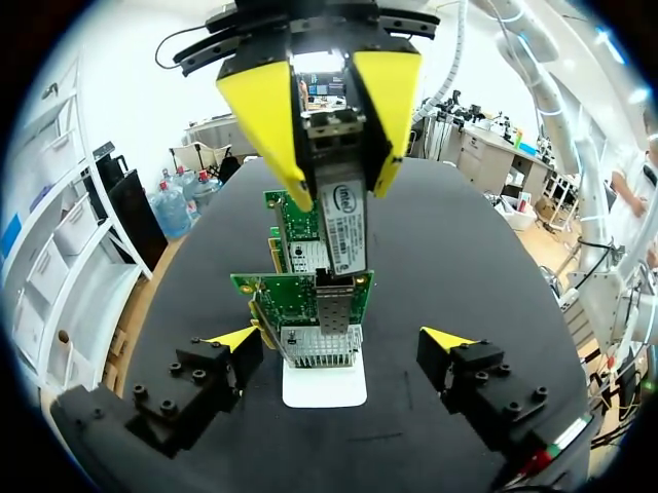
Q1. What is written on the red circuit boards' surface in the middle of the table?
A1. The circuit boards in the middle of the table are green, not red.

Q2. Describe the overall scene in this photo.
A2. Black grippers with yellow fingertips are working at a dark table in a bright, cluttered room. One gripper holds a small silver module above green circuit boards standing on the table. Around the table are white shelves, large water bottles and cabinets.

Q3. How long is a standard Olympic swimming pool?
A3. 50 metres

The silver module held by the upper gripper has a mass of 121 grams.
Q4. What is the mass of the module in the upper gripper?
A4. The module has a mass of 121 grams.

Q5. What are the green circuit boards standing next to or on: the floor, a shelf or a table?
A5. On a dark table

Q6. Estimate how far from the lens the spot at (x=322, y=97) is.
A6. 2.16m

